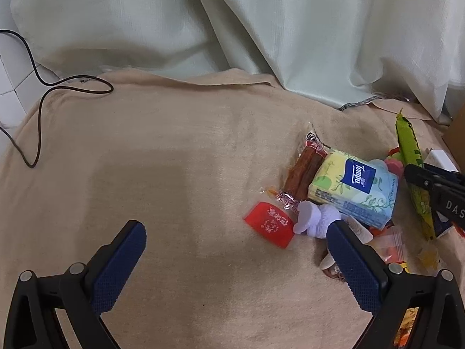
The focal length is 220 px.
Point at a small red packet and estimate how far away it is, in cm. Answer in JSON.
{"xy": [266, 219], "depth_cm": 17.2}
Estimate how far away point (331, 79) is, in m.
0.31
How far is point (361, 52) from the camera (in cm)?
28.0
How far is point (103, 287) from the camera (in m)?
0.06
